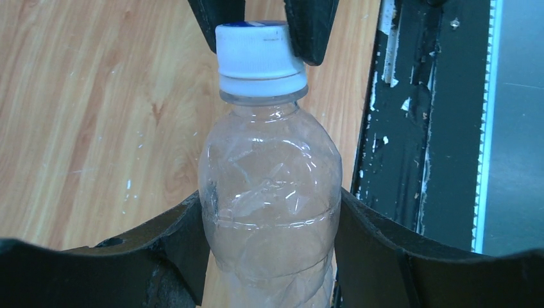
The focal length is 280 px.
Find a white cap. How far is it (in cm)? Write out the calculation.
Position in the image: (261, 68)
Edge pixels: (218, 62), (294, 56)
Span in the image = √((294 - 218)² + (62 - 56)²) = 76 px
Actual span ≈ 2.4 cm
Depth = focal length · actual span / span in the image = 280 · 2.4 / 76 = 8.8 cm
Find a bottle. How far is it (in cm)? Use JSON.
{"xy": [271, 163], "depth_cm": 9.5}
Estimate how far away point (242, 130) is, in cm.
9.6
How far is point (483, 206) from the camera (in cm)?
27.1
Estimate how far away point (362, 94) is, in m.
0.285
